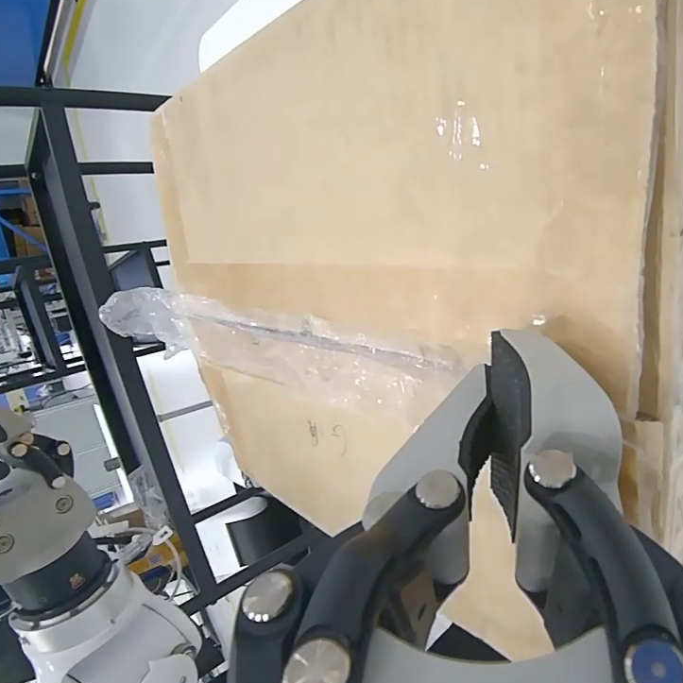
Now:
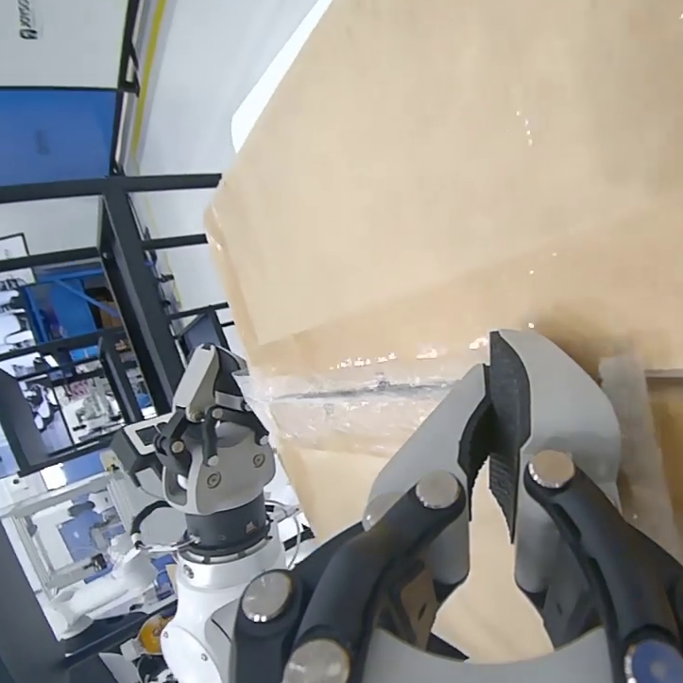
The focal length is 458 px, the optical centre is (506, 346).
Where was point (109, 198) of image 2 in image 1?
[46, 112]
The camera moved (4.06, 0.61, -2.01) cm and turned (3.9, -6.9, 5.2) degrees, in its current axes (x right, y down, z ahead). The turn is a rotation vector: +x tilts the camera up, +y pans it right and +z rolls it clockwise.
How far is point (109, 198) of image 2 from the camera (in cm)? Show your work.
Same point in image 1: (46, 112)
Lens distortion: too large to triangulate
Estimated depth ≈ 66.2 cm
